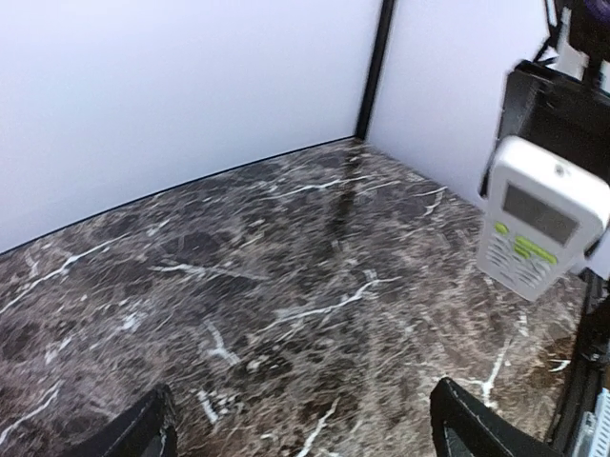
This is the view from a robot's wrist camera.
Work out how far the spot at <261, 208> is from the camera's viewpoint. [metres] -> 0.567 m.
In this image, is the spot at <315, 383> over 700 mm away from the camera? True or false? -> False.
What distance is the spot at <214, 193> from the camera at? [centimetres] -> 58.5 cm.
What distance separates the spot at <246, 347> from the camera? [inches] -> 14.0 in.
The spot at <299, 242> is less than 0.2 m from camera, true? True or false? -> False.
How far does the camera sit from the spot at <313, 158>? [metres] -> 0.747 m.
